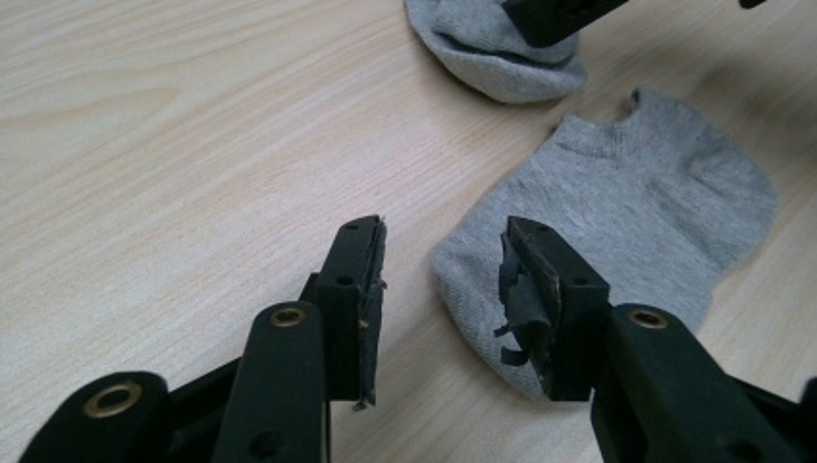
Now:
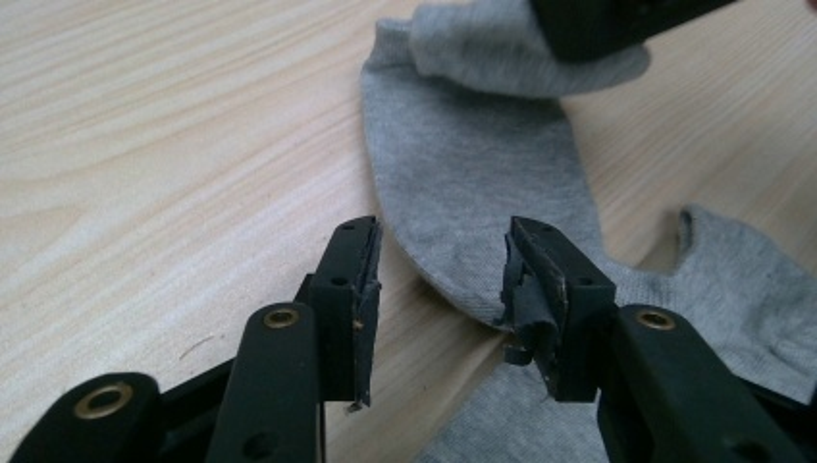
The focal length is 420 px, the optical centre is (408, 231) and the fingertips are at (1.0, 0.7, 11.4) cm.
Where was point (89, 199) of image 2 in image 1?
[182, 83]
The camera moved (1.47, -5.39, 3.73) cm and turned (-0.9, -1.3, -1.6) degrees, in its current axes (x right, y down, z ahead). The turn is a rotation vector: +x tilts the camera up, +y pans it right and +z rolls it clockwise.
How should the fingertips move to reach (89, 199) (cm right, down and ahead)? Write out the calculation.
Same point in image 1: (182, 83)
Lens distortion: small
Corrected for the turn = (182, 83) rotated by (0.9, 1.3, 1.6) degrees = (197, 71)
Shift in y = 71 - 199 = -128 px
Pixels from centre = 71 - 231 = -160 px
Depth = (focal length · move down - pixels from centre · move ahead) / shift = (420 · (-5.39) - (-160) · 3.73) / (-128) = (-2263.8 - (-596.8)) / (-128) = -1667 / (-128) = 13.0 cm
Right of the camera = (x - centre x) · depth / focal length = (89 - 408) · 13.0 / 420 = -9.9 cm
Down from the camera = (y - centre y) · depth / focal length = (199 - 231) · 13.0 / 420 = -1.0 cm
Offset = (right, down, depth) - fingertips = (-9.9, -1.0, 13.0) - (1.0, 0.7, 11.4) = (-10.9, -1.7, 1.6) cm
Between the fingers? no
